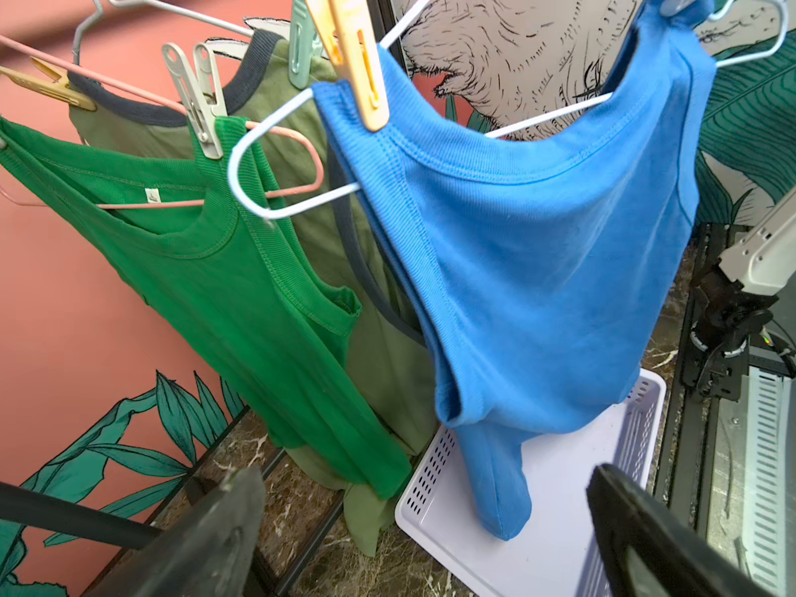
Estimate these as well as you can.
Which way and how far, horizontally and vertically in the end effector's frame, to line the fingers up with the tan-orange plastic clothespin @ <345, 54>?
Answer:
3.1 cm left, 10.6 cm up
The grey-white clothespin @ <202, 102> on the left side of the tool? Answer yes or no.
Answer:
Yes
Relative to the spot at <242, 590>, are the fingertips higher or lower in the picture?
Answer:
Higher
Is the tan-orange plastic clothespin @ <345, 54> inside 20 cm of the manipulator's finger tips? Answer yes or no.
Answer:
Yes
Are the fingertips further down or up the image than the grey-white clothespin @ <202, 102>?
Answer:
Down
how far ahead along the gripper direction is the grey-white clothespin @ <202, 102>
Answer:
14.6 cm
